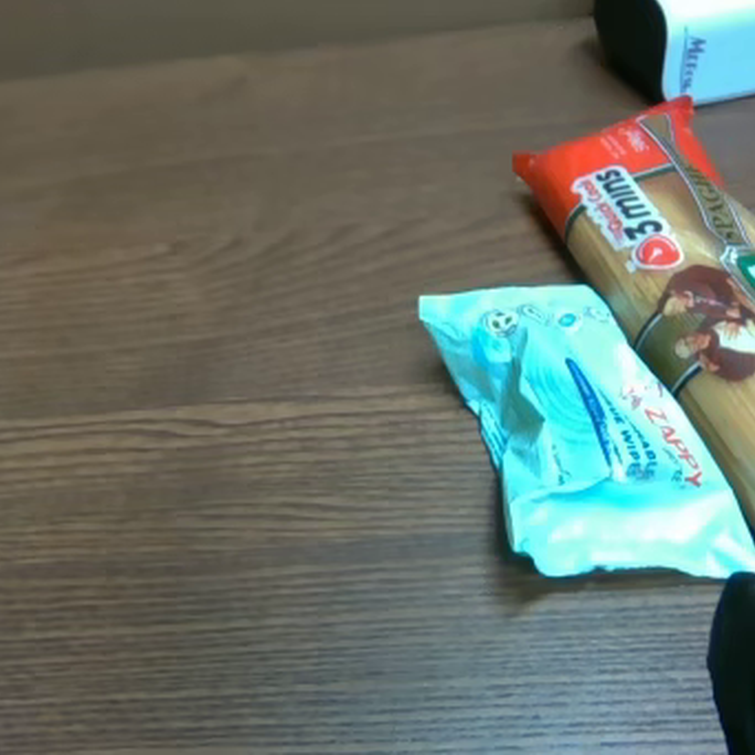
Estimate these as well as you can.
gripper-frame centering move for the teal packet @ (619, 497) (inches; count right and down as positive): (3.9, 2.8)
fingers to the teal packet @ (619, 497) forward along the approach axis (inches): 4.7
